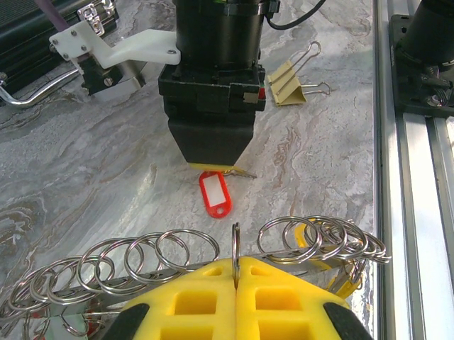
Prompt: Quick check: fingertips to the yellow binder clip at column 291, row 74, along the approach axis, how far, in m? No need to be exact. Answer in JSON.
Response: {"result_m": 0.25}

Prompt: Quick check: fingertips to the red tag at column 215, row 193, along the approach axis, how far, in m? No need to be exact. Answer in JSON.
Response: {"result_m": 0.14}

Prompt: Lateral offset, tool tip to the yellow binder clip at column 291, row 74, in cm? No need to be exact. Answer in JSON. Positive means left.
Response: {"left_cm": -6}

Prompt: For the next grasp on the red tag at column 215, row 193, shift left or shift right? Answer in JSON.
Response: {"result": "left"}

